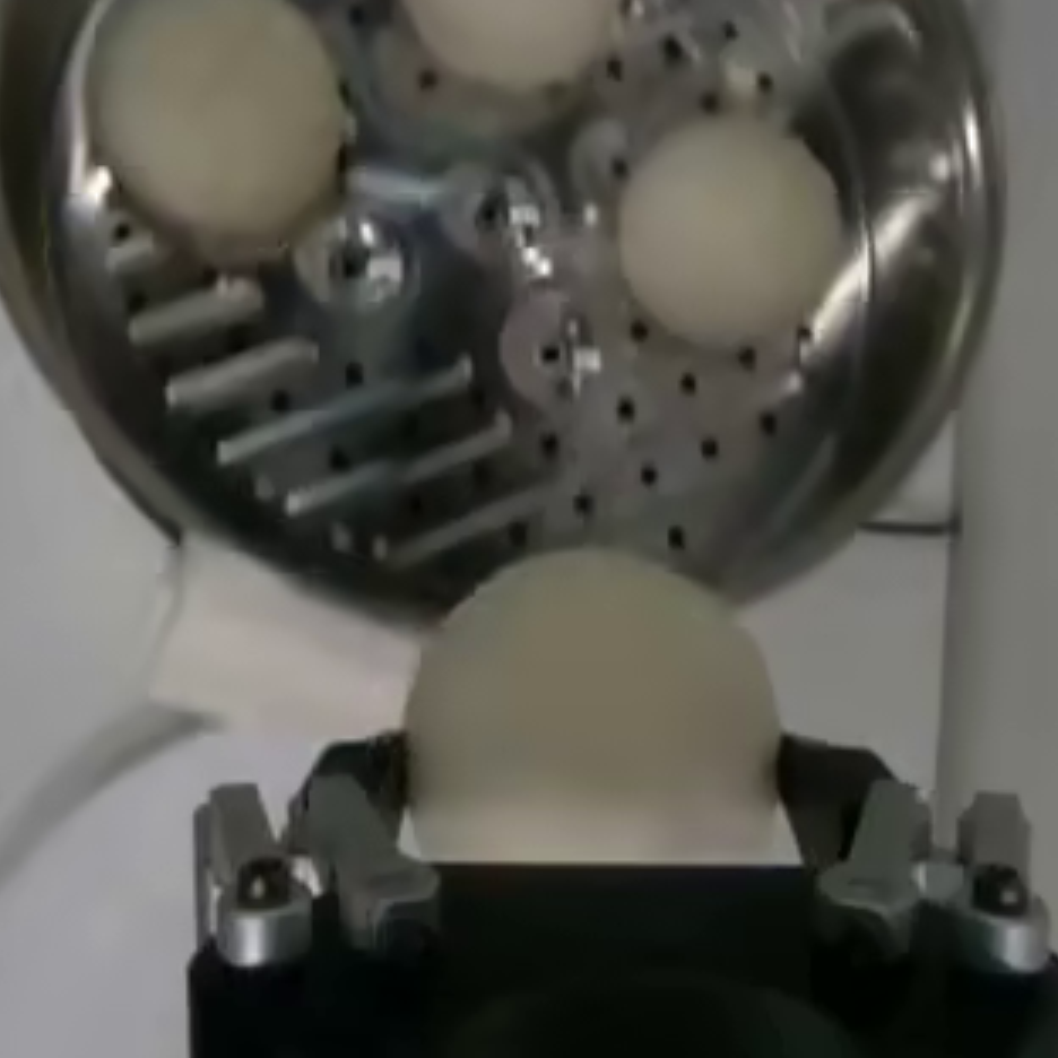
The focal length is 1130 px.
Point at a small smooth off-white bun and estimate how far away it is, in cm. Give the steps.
Location: (215, 96)
Edges: (93, 105), (340, 105)
Span in pixels = 340 - 93 = 247 px
True span ≈ 7.2 cm
Distance from the camera = focal length × true span / span in pixels = 1130 × 7.2 / 247 = 32.9 cm
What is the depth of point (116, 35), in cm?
32.6
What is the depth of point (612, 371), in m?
0.376
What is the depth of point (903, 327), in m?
0.360
